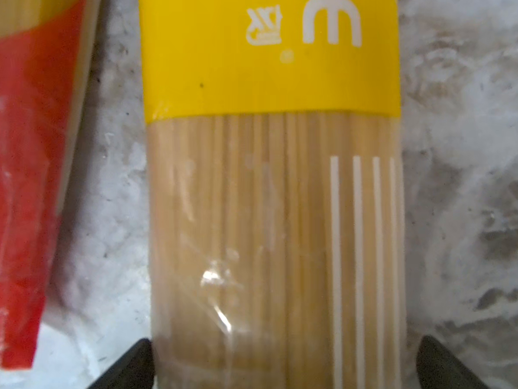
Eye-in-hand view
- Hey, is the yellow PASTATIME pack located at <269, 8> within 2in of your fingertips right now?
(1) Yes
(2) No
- 2
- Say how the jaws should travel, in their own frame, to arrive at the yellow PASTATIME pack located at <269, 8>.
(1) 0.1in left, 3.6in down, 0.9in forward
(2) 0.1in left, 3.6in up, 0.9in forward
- 2
